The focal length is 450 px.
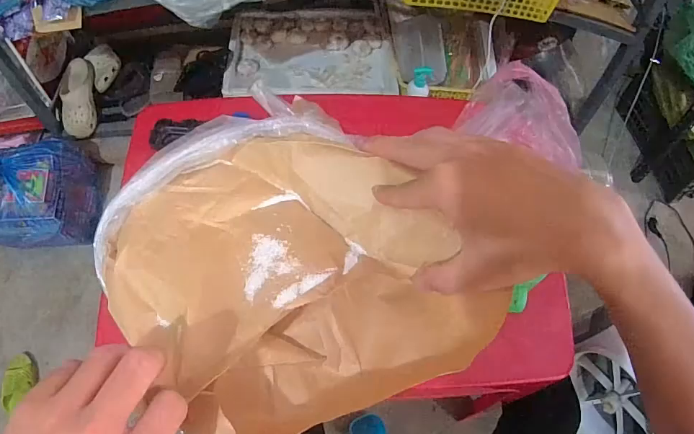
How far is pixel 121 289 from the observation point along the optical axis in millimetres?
292

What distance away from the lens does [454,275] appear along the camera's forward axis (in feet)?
0.938

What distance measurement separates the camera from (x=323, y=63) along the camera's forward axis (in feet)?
3.696

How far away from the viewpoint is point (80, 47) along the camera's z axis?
1.110 meters

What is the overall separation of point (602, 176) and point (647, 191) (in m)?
0.332

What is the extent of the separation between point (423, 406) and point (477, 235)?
79.4 cm

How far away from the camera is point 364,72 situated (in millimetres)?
1117

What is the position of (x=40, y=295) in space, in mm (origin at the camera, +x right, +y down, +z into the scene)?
(-768, 183, 915)

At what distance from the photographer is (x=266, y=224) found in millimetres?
350

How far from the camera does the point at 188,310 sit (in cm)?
27.1

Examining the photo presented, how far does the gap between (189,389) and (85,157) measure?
38.68 inches

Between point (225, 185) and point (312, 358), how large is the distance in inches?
6.40

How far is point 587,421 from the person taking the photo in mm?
860

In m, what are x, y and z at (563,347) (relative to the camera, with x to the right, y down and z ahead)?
(0.300, 0.158, 0.528)

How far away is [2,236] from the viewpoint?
0.856m

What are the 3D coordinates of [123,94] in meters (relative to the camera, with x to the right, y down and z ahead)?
(-0.587, -0.356, 1.077)
